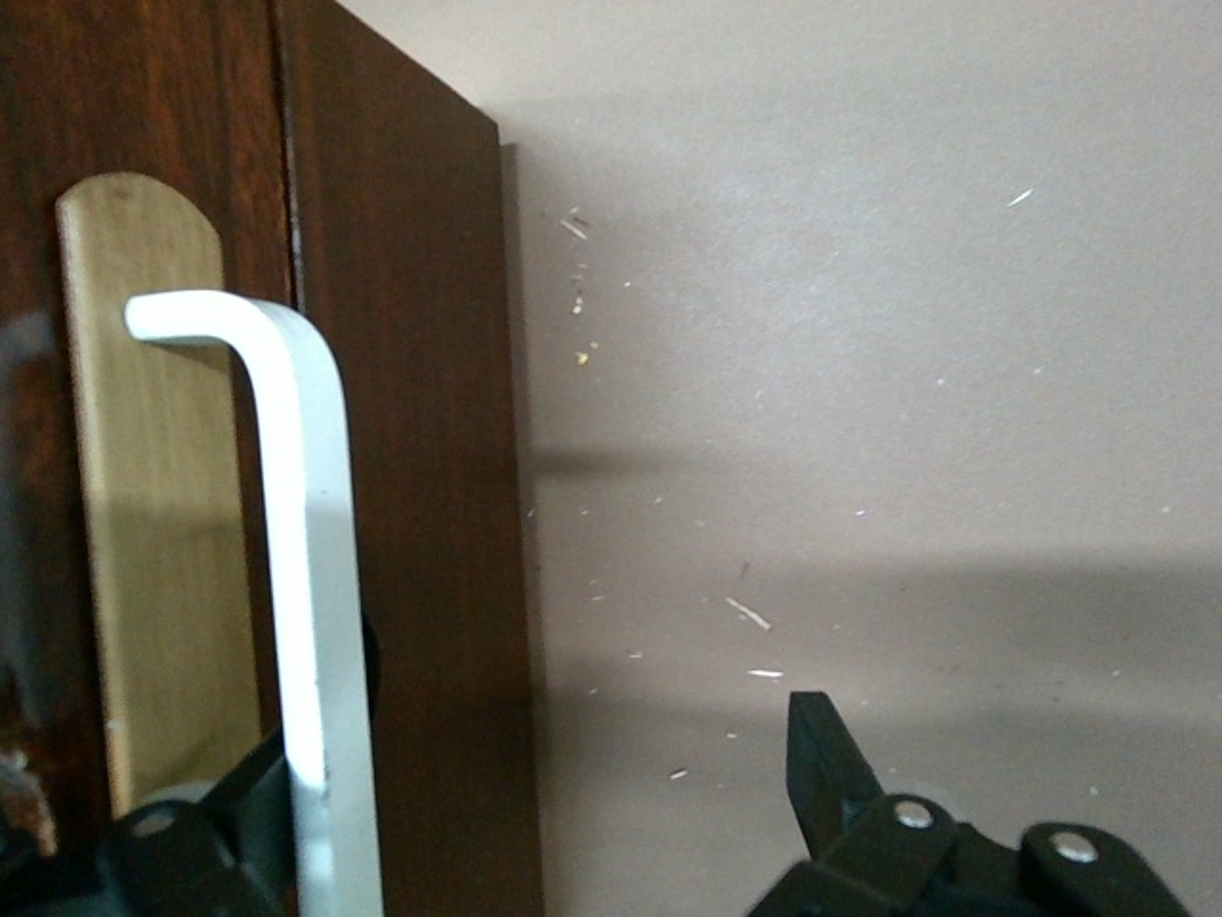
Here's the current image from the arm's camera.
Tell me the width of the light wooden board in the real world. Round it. 3 cm.
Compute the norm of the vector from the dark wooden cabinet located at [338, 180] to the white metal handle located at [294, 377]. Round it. 8 cm.
